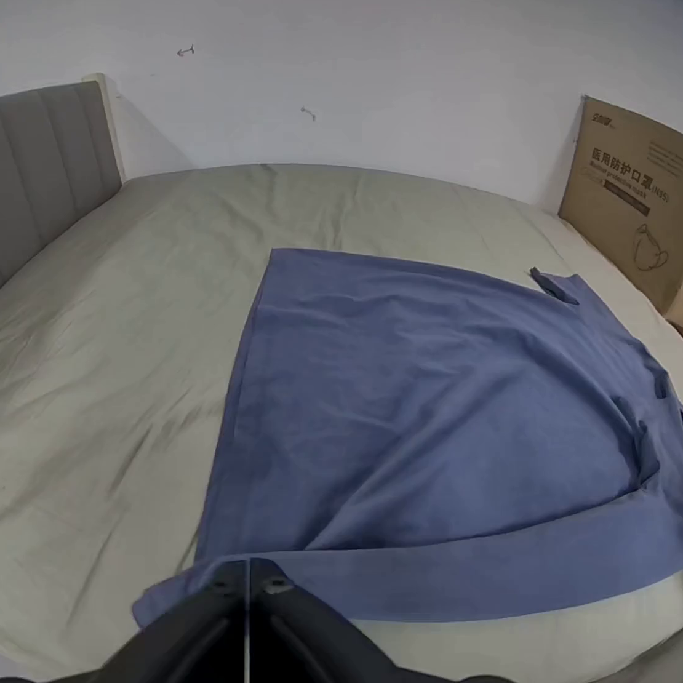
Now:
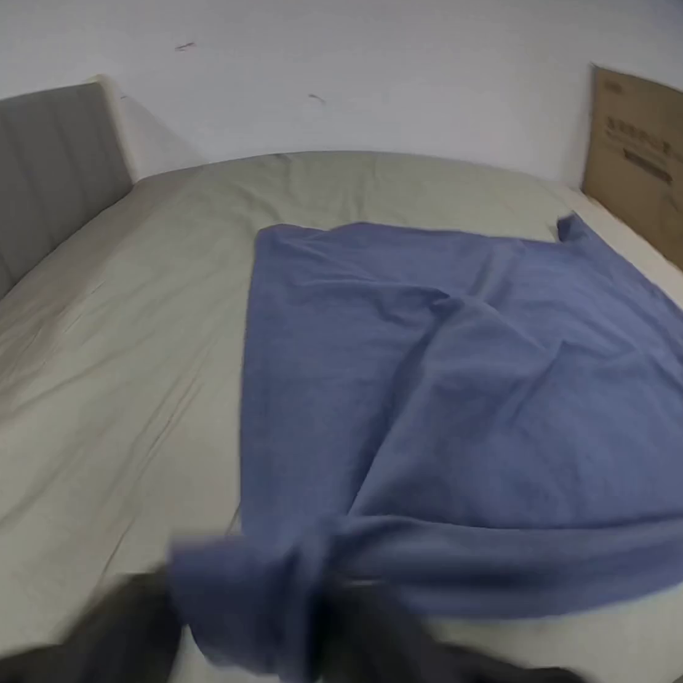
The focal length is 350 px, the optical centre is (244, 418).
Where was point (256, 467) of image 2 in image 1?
[229, 474]
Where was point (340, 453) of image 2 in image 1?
[299, 465]
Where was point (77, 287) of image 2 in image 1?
[67, 293]
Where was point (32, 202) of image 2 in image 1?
[25, 202]
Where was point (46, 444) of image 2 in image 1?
[44, 446]
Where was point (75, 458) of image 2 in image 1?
[72, 459]
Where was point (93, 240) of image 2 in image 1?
[82, 244]
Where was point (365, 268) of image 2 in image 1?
[335, 295]
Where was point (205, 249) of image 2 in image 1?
[190, 265]
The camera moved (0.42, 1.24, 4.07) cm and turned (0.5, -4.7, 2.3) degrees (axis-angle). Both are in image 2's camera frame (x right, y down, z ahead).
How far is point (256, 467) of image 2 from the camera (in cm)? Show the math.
In image 1: (229, 474)
Lens distortion: small
With the camera's turn undone = (229, 474) rotated by (-0.5, 4.7, -2.3) degrees = (260, 477)
Disparity in y = 477 − 467 = 10 px
Pixels from centre = 477 − 418 = 59 px
Depth = (focal length × move down − pixels from centre × move ahead) ÷ disparity = (350 × 1.24 − 59 × 4.07) ÷ 10 = (434 − 240.13) ÷ 10 = 193.87 ÷ 10 = 19.4 cm
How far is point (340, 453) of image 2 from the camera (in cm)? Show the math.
In image 1: (299, 465)
Lens distortion: small
With the camera's turn undone = (299, 465) rotated by (-0.5, 4.7, -2.3) degrees = (331, 466)
Disparity in y = 466 − 453 = 13 px
Pixels from centre = 466 − 418 = 48 px
Depth = (focal length × move down − pixels from centre × move ahead) ÷ disparity = (350 × 1.24 − 48 × 4.07) ÷ 13 = (434 − 195.36) ÷ 13 = 238.64 ÷ 13 = 18.4 cm
